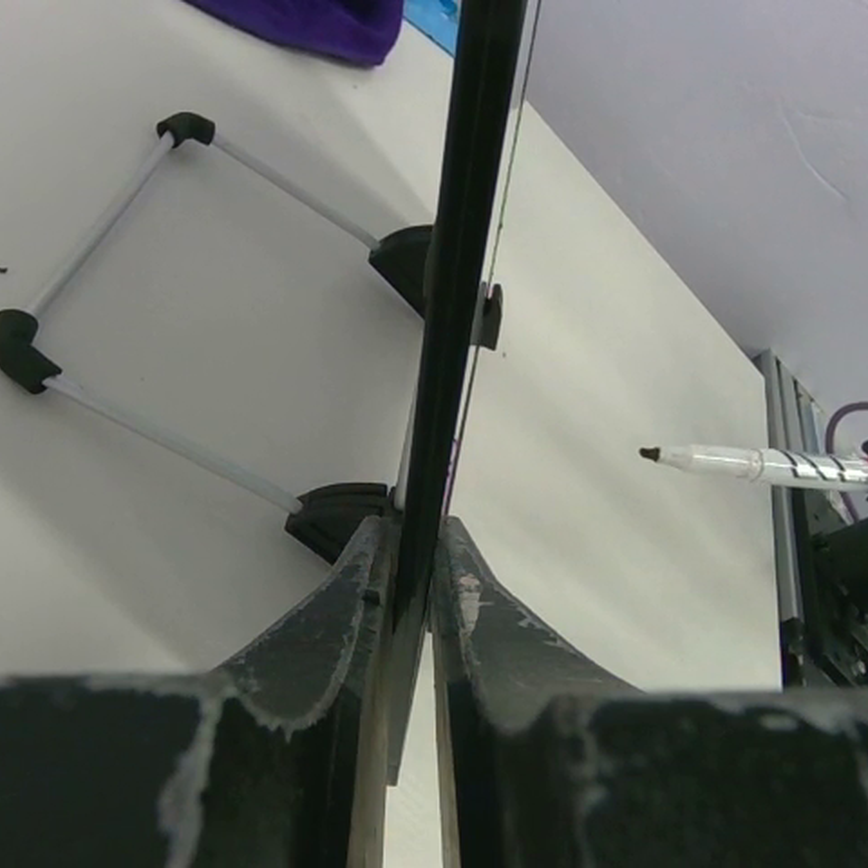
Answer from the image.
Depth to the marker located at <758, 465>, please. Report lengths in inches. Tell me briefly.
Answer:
Around 8.8 inches.
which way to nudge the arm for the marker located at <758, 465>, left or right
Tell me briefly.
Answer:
Right, that's it.
